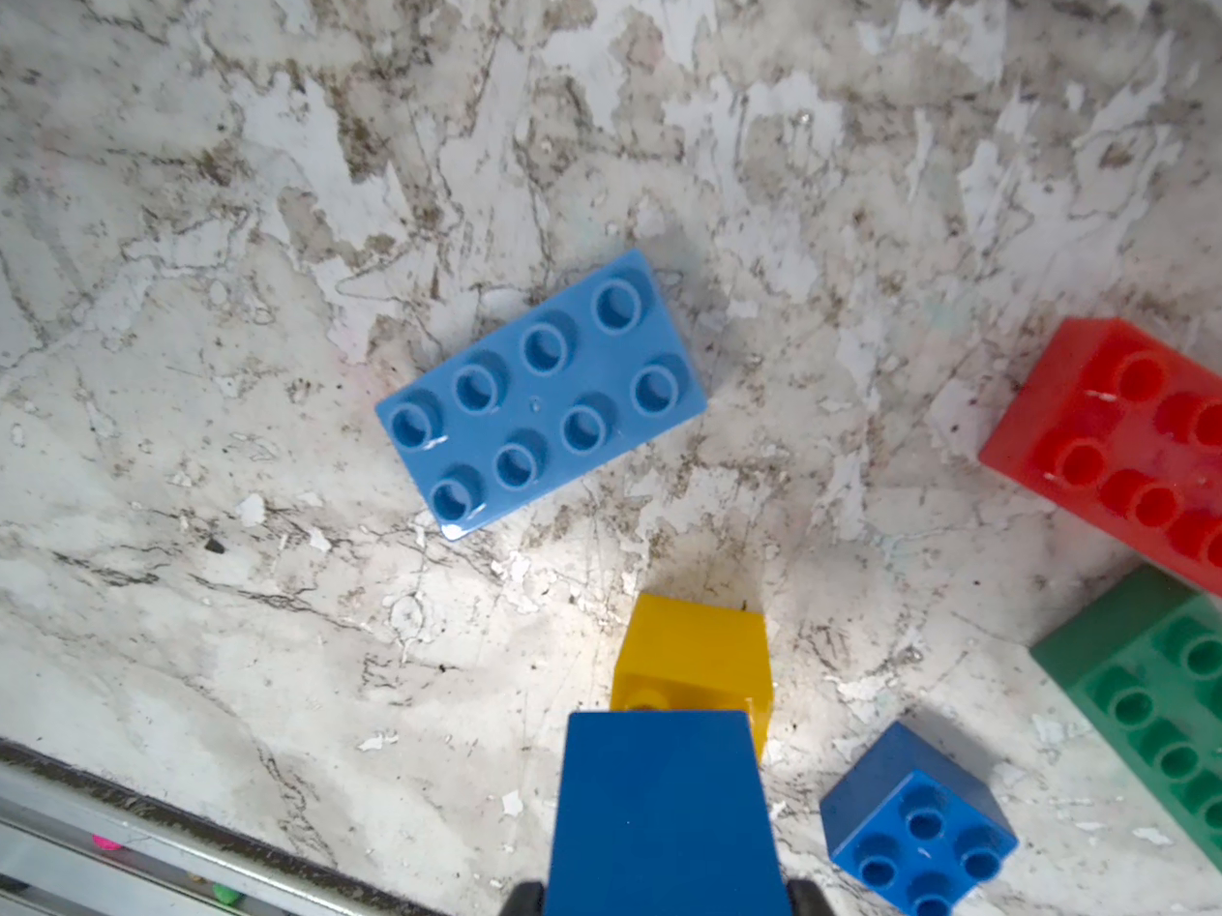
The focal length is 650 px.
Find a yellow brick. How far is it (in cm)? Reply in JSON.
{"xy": [695, 651], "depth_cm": 14.2}
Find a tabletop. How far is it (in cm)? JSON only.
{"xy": [117, 279], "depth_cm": 15.5}
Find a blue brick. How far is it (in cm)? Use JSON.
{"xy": [664, 812], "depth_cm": 9.4}
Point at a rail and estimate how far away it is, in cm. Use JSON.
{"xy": [15, 832], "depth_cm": 20.7}
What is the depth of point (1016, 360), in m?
0.139
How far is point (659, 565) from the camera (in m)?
0.161
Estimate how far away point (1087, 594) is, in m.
0.152
